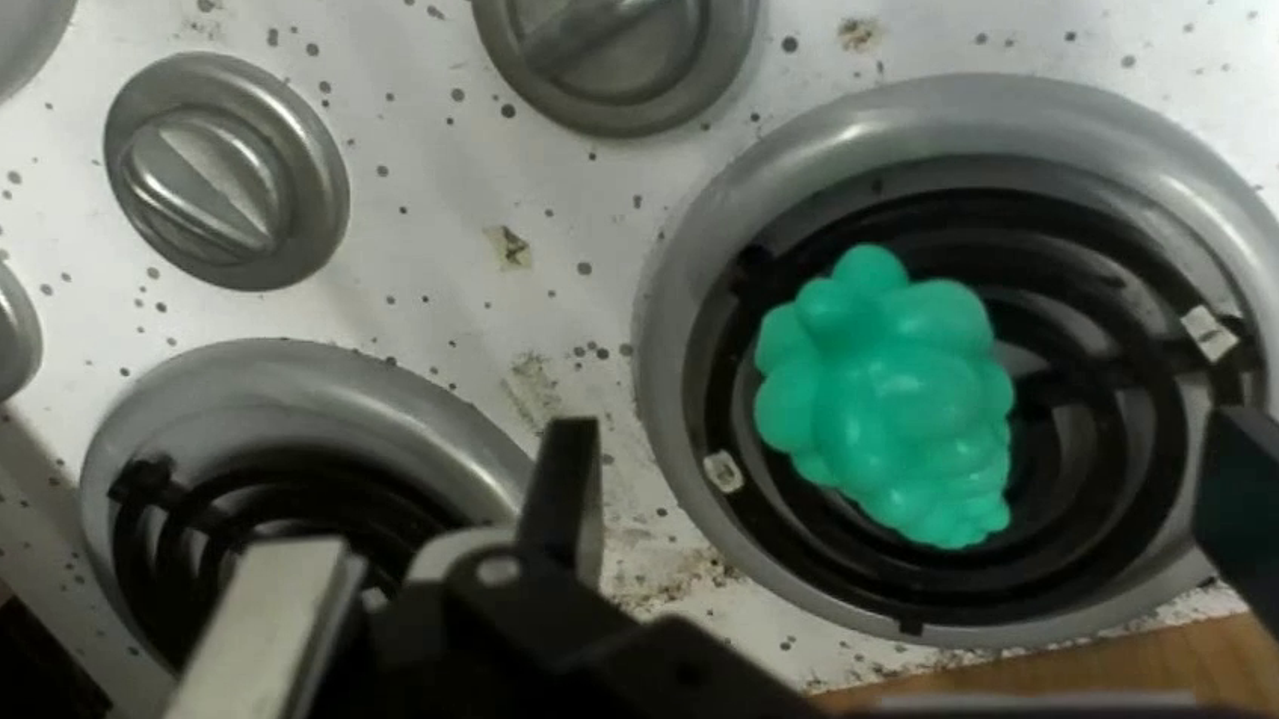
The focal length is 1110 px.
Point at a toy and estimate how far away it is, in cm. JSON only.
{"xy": [888, 398], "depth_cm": 16.7}
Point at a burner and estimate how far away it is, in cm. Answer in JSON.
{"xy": [977, 115], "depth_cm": 19.7}
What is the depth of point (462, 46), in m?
0.21
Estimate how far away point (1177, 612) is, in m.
0.24
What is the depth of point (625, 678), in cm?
9.0
